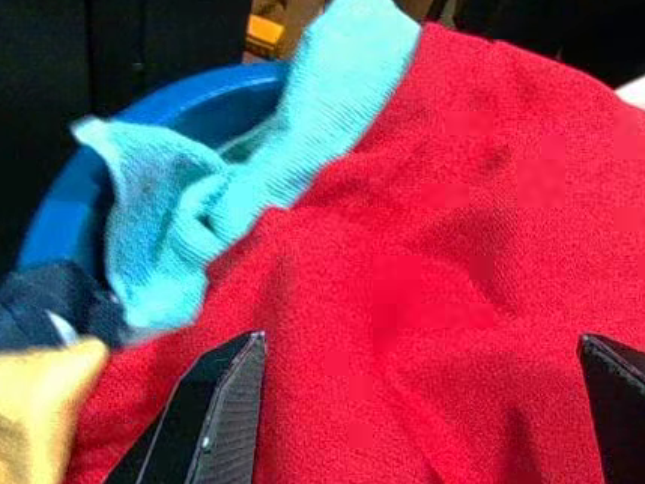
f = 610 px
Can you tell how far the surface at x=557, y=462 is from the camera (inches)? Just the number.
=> 4.5
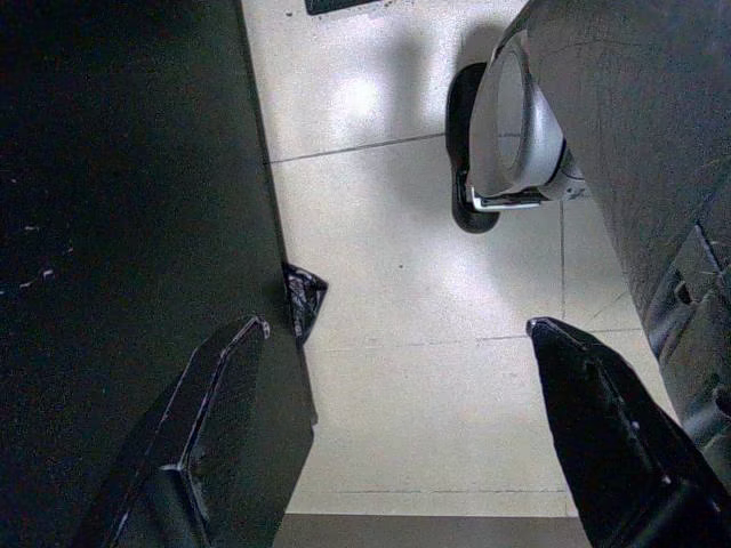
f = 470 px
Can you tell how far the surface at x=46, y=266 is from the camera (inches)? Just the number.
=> 10.9
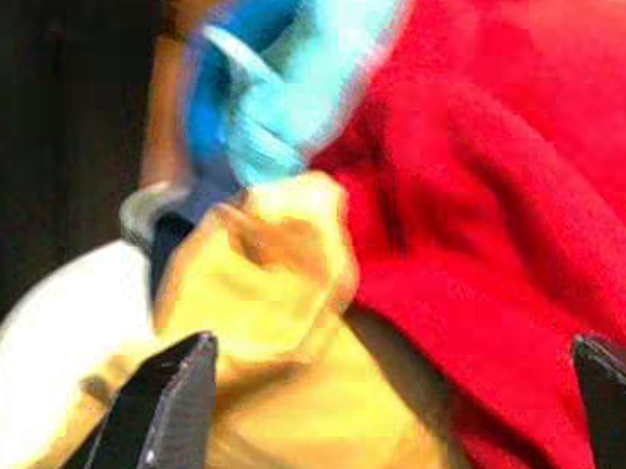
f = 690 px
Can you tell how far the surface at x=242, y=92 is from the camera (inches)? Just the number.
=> 12.0
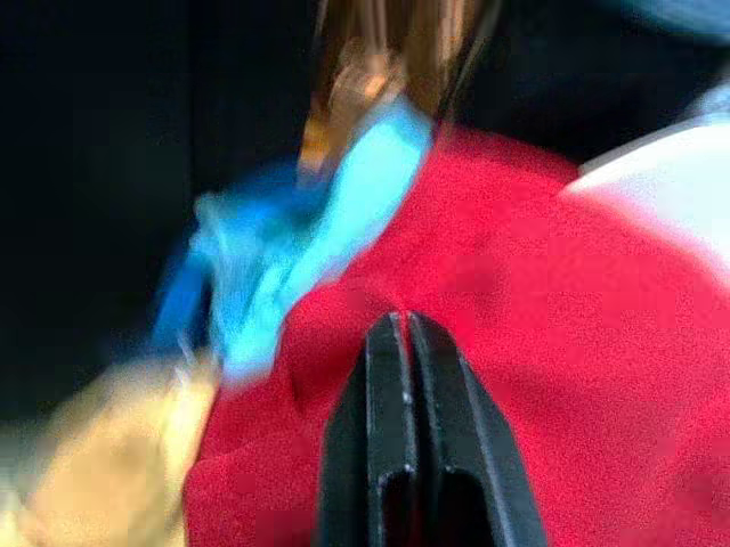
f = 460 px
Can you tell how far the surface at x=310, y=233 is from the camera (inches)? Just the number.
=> 9.9
